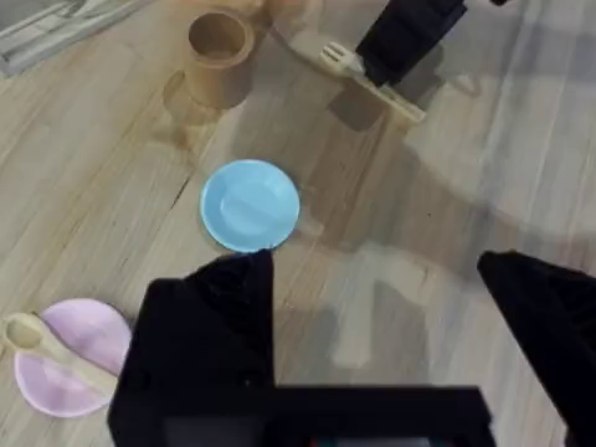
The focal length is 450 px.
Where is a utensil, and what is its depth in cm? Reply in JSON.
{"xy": [340, 60], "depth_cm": 42.5}
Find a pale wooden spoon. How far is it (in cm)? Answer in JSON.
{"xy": [31, 339], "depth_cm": 30.8}
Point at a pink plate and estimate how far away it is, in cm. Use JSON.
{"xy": [88, 324], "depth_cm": 32.3}
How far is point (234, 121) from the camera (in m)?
0.396
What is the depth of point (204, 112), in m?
0.395
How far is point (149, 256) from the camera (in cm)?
35.2
